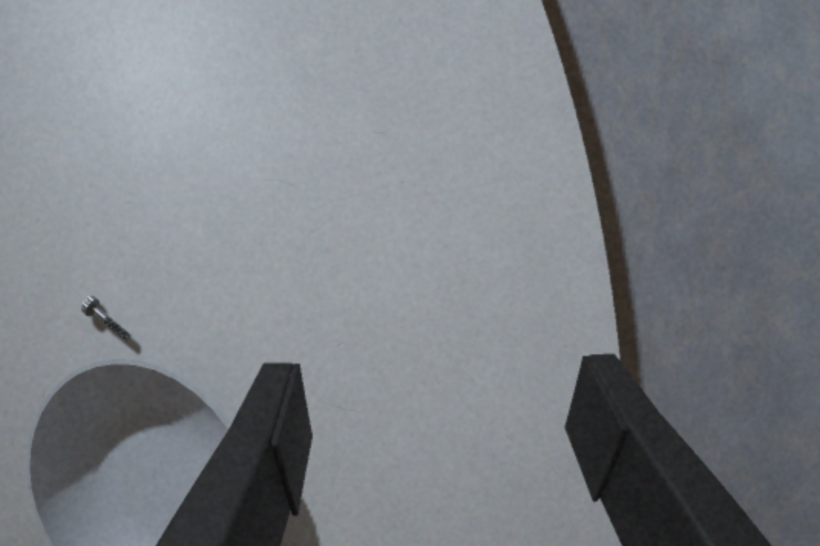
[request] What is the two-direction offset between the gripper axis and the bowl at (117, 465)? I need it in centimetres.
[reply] Needs 20.0 cm left and 14.9 cm down to point at the bowl at (117, 465).
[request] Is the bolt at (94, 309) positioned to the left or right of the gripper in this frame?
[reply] Left for the bolt at (94, 309).
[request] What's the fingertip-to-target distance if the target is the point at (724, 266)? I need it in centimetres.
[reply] The fingertips are 42.4 cm from the point at (724, 266).
